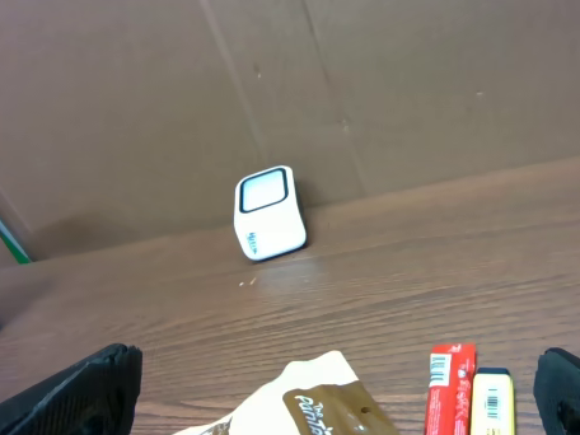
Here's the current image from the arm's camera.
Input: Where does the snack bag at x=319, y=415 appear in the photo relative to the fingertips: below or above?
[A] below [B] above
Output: A
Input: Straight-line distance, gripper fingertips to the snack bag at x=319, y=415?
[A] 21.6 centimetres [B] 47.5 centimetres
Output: A
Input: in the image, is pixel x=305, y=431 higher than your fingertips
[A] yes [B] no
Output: B
